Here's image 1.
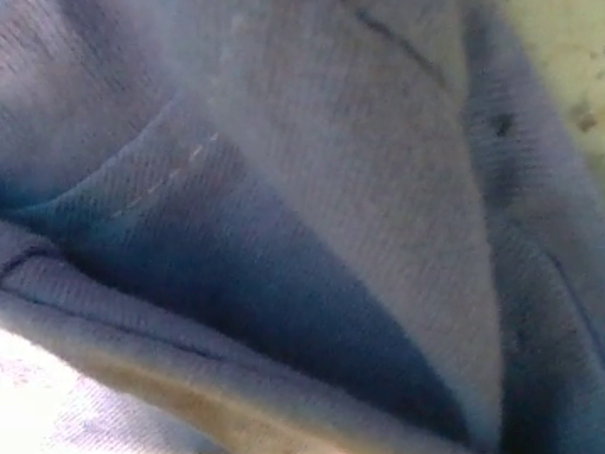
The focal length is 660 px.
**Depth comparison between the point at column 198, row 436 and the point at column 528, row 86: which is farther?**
The farther one is the point at column 198, row 436.

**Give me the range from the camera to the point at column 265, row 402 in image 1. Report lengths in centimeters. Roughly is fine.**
Approximately 8 cm.

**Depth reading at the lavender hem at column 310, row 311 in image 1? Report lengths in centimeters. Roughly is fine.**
8 cm from the camera.

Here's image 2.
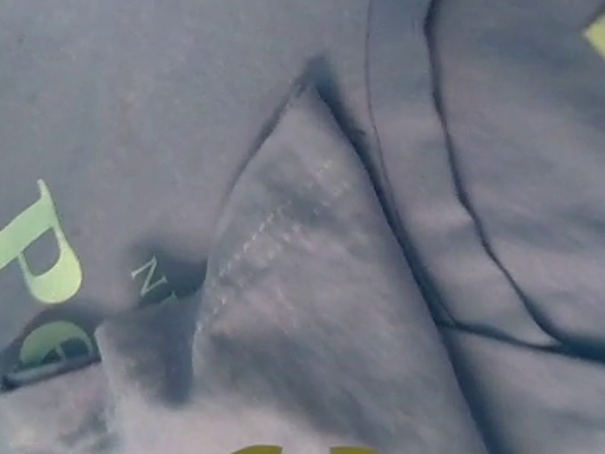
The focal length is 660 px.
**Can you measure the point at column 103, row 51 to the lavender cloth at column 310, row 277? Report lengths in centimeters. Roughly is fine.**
Looks like 9 cm.

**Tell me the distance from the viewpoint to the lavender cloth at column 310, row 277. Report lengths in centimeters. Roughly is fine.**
17 cm or so.

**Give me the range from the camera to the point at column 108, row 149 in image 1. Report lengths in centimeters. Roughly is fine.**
Approximately 8 cm.

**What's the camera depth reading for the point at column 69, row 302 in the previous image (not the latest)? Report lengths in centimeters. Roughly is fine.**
The camera is 9 cm from the point at column 69, row 302 in the previous image (not the latest).

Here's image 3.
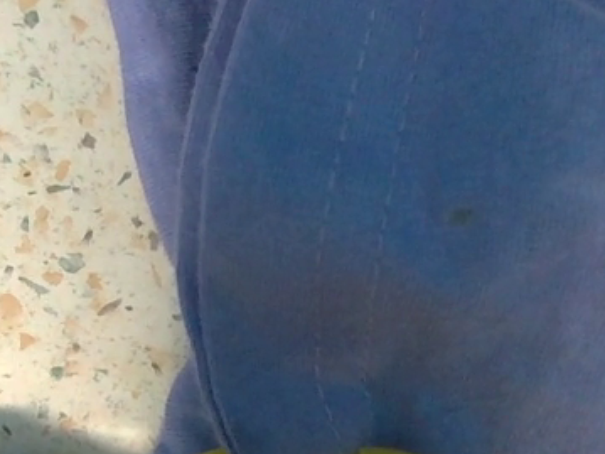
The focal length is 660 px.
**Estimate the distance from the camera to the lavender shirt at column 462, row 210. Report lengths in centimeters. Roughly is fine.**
9 cm from the camera.

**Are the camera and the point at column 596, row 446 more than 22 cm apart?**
no

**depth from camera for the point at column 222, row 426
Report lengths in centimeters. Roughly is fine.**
I'd say 9 cm.

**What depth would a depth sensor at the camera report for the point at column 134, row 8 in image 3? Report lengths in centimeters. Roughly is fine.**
That's 9 cm.

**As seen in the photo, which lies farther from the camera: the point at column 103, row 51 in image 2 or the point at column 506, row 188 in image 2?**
Farther: the point at column 103, row 51 in image 2

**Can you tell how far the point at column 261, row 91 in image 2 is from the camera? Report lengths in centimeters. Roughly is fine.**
Roughly 17 cm from the viewpoint.

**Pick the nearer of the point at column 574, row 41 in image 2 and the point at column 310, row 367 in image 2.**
the point at column 574, row 41 in image 2

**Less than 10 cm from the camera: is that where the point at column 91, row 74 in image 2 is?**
no

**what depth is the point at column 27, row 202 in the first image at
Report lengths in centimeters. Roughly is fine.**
The depth is 9 cm.

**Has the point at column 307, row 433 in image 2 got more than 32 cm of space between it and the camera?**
no

